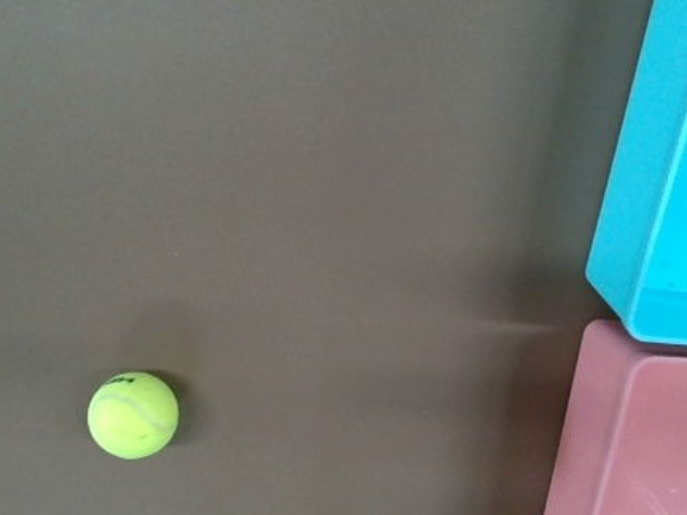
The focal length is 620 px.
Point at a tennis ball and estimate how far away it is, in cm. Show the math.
Location: (136, 410)
Opposite edges: (88, 415), (177, 415)
Size in pixels = 177 - 88 = 89 px
Real size ≈ 6.5 cm
Depth = focal length * real size / size in pixels = 620 * 6.5 / 89 = 45.3 cm
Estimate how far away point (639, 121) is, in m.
0.408
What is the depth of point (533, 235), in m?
0.471
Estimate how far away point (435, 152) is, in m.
0.450
